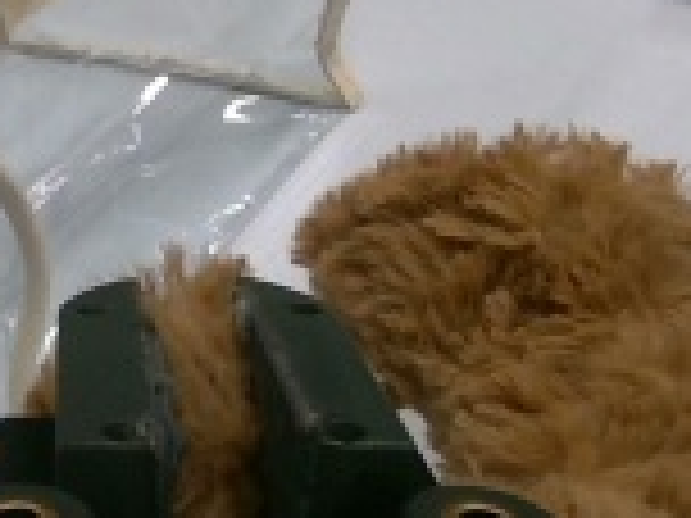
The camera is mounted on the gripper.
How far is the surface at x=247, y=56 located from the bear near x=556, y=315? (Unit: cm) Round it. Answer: 32 centimetres
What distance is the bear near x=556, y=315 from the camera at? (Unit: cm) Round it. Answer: 18 centimetres
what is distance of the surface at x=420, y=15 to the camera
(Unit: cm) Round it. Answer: 53 centimetres
